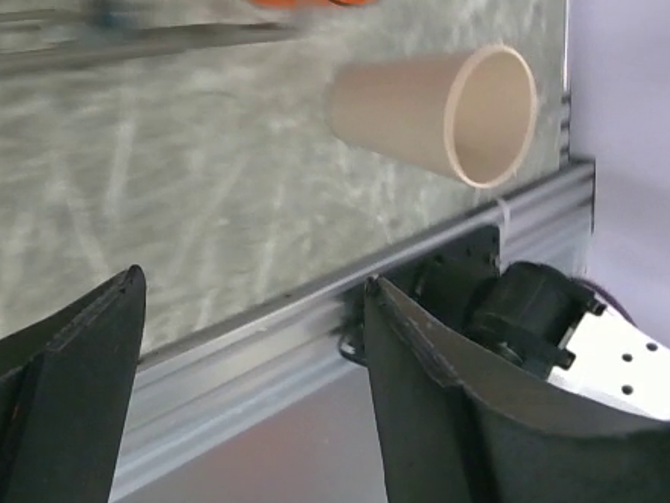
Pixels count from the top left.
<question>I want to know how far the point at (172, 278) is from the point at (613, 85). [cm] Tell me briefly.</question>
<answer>The point at (172, 278) and the point at (613, 85) are 53.6 cm apart.</answer>
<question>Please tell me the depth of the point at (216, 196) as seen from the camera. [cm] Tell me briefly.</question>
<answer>Seen from the camera, the point at (216, 196) lies at a depth of 40.7 cm.</answer>
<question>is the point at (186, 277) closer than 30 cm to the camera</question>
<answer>no</answer>
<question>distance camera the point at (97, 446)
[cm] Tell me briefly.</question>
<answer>The camera sees the point at (97, 446) at a depth of 11.2 cm.</answer>
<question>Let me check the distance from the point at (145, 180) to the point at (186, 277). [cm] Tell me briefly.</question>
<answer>From the point at (145, 180) to the point at (186, 277) it is 7.7 cm.</answer>
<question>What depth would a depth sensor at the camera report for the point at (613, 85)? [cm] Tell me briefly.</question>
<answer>The camera is separated from the point at (613, 85) by 67.2 cm.</answer>
